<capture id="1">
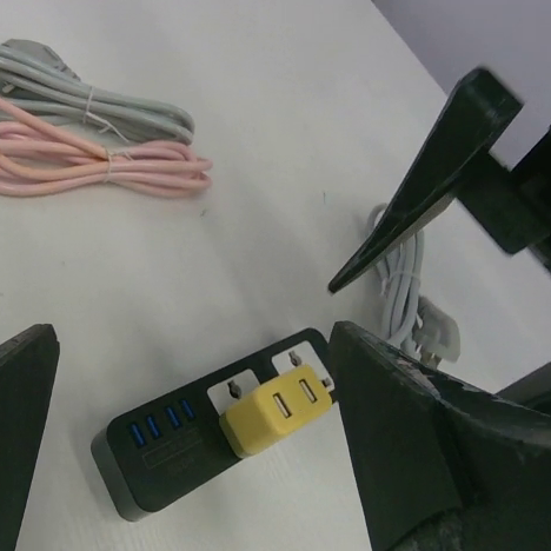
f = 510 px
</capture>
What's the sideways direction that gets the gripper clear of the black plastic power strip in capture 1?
right
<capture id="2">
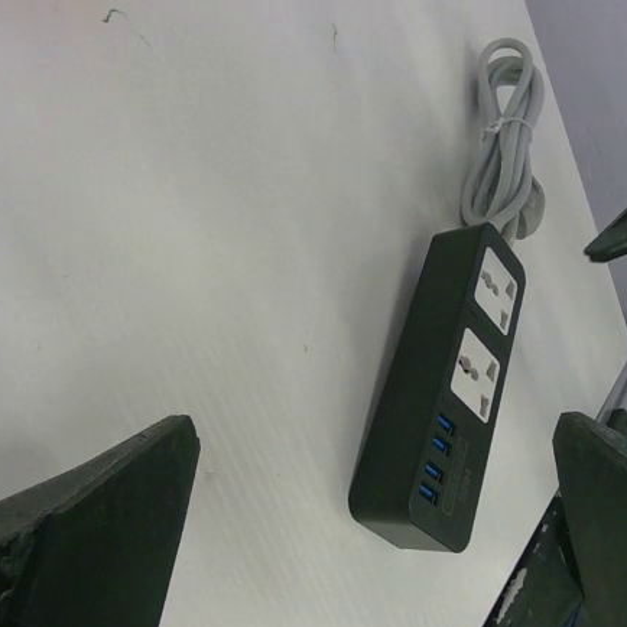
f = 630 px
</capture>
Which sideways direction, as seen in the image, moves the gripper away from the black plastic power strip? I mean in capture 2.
left
